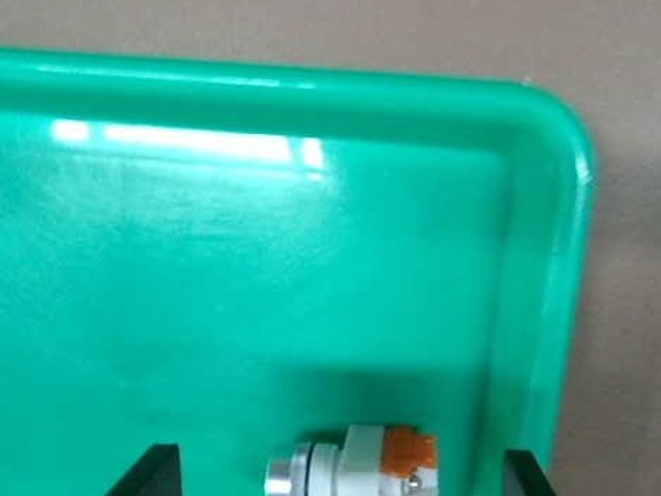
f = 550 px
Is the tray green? Yes, it's green.
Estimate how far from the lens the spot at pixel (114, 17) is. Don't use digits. twenty-one centimetres
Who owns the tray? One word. Unknown
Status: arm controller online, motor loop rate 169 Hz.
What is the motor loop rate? 169 Hz
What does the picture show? A shiny green tray on a brownish surface holds a white, silver and orange part near the bottom edge, between two dark gripper tips.
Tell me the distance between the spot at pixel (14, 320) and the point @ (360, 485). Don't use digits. sixteen centimetres
